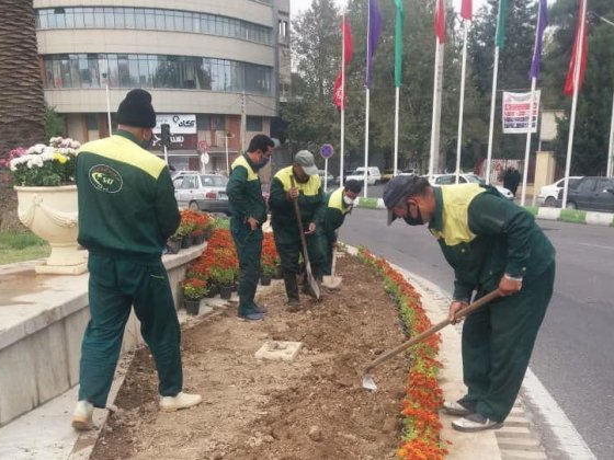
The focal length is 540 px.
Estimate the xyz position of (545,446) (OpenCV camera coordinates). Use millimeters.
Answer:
(1475, 1339, 3316)

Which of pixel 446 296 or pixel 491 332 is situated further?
pixel 446 296

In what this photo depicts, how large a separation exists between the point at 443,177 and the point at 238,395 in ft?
64.8

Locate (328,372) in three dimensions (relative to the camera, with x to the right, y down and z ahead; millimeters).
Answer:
(165, 1101, 4139)

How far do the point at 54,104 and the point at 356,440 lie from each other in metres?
41.6

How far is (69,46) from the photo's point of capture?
124 feet

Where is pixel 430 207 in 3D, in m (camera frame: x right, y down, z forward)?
(0.74, -0.13, 3.21)

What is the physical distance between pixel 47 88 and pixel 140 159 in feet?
134

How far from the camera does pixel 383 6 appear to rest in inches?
1548

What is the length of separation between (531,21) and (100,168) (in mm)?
45209

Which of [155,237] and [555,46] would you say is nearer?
[155,237]

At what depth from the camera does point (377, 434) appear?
126 inches

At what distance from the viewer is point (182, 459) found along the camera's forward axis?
2.98 meters

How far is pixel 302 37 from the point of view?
42.2 metres

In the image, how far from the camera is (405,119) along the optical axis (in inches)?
1386

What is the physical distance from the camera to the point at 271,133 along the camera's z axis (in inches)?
1802

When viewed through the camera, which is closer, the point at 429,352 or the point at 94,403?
the point at 94,403

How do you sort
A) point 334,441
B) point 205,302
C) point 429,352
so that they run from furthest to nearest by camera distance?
point 205,302, point 429,352, point 334,441

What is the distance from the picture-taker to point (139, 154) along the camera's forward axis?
3184mm

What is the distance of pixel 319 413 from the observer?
3.40 meters

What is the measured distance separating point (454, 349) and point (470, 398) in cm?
130

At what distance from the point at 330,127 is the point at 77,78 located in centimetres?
1861

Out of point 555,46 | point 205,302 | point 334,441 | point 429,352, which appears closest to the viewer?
point 334,441
